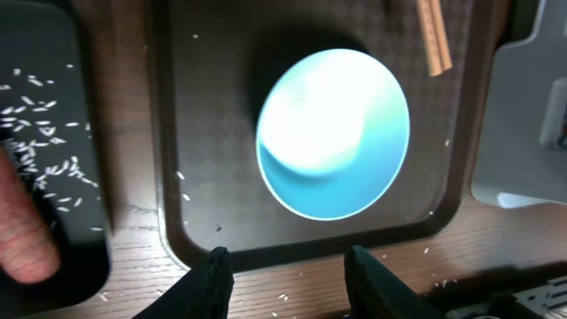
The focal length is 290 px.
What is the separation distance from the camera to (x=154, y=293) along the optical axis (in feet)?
0.76

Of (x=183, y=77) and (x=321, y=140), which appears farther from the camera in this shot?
(x=321, y=140)

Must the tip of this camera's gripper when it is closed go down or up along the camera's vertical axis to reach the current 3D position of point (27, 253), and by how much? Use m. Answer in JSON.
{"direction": "down", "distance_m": 0.022}

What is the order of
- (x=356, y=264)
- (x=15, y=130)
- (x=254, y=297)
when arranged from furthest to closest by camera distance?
(x=254, y=297) > (x=15, y=130) > (x=356, y=264)

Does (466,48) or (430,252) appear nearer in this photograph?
(466,48)

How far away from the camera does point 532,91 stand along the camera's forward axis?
0.887 feet

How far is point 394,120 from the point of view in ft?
0.73

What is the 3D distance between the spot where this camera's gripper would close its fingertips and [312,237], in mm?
178

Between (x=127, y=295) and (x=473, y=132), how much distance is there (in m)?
0.36

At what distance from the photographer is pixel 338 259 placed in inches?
11.32

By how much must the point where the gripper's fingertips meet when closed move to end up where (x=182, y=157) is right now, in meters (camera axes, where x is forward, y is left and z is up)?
(0.117, 0.075, 0.036)

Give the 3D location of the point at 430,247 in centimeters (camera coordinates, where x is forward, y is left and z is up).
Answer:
(33.0, -16.7, -10.1)

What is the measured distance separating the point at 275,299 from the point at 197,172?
14.7 centimetres

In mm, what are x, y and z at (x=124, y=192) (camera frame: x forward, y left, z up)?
(205, 116, -24)

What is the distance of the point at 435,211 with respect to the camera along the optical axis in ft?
1.03

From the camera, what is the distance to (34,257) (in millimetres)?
171

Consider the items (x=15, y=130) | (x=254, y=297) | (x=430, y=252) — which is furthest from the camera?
(x=430, y=252)

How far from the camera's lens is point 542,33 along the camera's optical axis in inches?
10.28

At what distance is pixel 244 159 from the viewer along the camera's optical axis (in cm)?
22.9

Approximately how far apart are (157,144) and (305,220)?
0.454 ft

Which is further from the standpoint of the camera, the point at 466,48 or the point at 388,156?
the point at 466,48

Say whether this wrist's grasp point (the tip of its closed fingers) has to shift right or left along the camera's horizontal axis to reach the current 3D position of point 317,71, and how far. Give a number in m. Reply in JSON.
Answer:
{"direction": "right", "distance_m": 0.024}

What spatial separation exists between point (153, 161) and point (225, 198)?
6.0cm

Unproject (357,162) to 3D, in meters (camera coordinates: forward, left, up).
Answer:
(0.248, -0.062, -0.002)

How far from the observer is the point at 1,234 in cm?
16.3

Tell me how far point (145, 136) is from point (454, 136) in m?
0.29

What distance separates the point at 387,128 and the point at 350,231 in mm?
110
